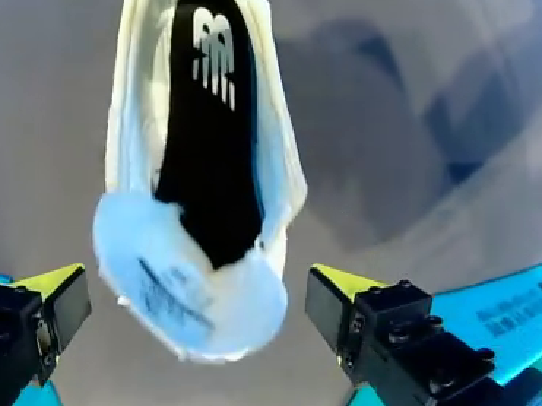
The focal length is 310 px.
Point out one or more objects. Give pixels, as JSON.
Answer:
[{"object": "tongue", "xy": [189, 285]}, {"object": "black insole", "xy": [205, 139]}]

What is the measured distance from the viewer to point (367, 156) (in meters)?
0.239

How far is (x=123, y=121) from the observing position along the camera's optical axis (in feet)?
0.401

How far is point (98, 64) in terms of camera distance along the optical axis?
186 mm

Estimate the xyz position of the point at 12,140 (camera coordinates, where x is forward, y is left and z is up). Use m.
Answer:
(0.193, 0.219, 0.046)

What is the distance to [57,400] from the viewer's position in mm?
305

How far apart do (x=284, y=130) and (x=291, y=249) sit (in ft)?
0.486

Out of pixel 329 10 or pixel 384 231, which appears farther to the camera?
pixel 384 231

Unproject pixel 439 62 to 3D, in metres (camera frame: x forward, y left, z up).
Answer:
(0.223, -0.155, 0.111)

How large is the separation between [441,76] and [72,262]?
370mm

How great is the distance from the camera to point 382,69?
0.218m

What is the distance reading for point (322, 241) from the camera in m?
0.258

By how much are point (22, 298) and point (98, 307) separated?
0.762 feet

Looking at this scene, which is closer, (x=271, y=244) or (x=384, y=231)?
(x=271, y=244)

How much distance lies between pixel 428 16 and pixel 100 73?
279 millimetres

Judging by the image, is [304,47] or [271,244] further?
[304,47]

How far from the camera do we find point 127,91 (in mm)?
123

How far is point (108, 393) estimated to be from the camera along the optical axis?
306mm
